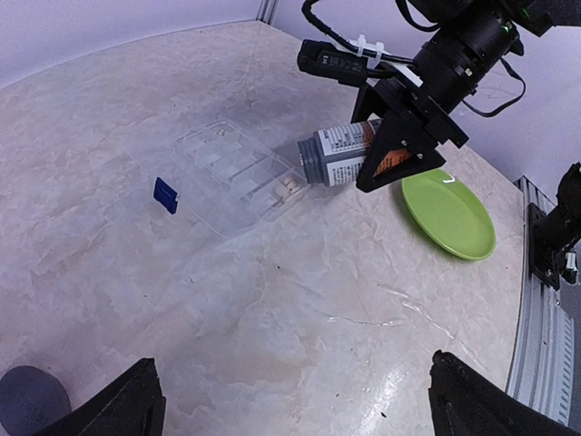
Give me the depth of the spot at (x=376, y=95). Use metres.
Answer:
0.271 m
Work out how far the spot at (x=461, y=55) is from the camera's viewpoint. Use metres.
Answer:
0.210 m
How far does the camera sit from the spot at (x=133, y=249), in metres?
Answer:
0.231 m
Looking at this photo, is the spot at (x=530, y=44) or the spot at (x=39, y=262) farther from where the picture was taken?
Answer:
the spot at (x=530, y=44)
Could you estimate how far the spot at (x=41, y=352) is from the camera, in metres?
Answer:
0.157 m
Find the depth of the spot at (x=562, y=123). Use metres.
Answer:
0.475 m
